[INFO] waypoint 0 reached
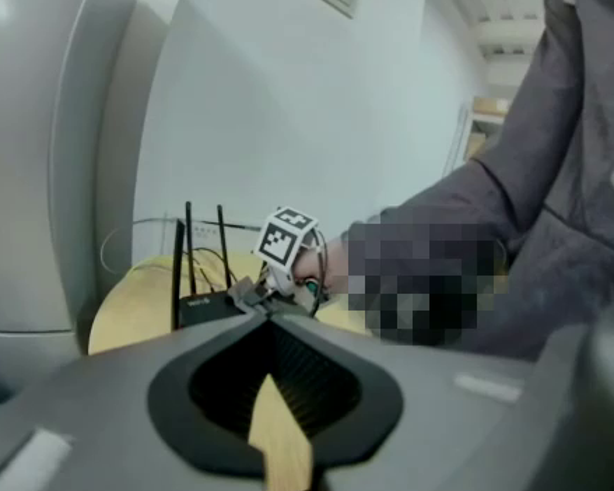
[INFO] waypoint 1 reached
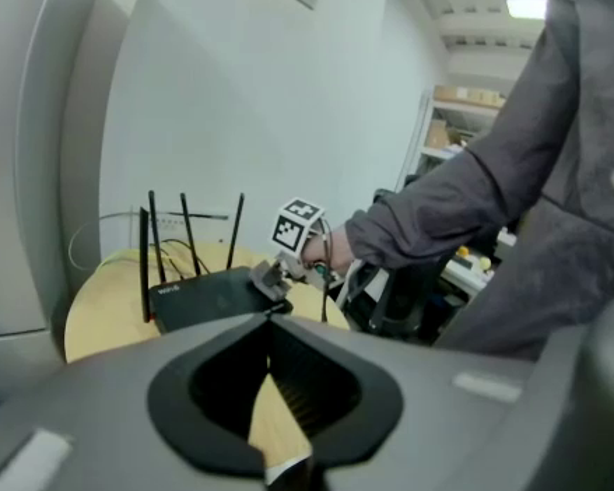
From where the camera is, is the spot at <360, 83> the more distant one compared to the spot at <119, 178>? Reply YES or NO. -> YES
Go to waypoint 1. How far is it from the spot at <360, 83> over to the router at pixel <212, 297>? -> about 93.8 centimetres
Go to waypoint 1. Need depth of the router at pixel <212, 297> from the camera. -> about 37.3 centimetres
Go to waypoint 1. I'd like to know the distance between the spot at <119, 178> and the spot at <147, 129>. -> about 15.2 centimetres
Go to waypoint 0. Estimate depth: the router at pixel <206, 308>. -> about 34.7 centimetres
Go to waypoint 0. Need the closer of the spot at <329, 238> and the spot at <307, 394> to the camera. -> the spot at <307, 394>
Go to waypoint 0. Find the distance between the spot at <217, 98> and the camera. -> about 42.7 centimetres
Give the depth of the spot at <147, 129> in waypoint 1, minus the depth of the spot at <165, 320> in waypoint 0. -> 5.6 centimetres
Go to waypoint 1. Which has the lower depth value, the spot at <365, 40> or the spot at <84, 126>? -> the spot at <84, 126>
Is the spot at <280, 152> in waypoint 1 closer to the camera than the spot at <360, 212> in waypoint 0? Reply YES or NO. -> YES
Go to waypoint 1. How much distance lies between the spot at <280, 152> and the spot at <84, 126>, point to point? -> about 66.7 centimetres
